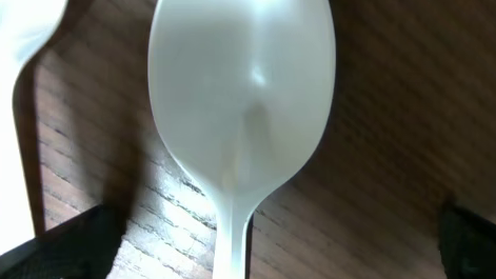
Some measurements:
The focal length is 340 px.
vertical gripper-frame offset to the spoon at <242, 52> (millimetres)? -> 49 up
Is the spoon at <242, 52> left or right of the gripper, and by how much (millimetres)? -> 6 left
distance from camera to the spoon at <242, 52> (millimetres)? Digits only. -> 76
